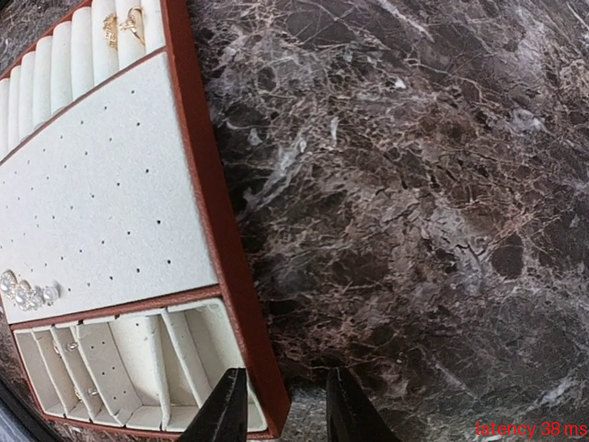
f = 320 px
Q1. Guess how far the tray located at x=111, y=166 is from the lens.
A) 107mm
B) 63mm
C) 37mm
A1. A)

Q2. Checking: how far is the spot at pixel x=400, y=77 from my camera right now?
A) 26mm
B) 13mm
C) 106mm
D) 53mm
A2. C)

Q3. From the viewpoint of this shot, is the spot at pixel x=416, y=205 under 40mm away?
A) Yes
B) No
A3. B)

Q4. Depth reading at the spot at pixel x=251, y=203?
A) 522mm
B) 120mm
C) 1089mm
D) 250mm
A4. B)

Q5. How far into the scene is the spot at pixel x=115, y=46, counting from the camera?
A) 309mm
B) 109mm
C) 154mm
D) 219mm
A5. B)

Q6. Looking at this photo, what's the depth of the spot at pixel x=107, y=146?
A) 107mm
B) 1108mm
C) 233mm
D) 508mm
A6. A)

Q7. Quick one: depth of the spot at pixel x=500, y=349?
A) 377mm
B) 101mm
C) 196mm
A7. B)

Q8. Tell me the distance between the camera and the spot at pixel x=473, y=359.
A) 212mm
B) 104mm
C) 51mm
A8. B)

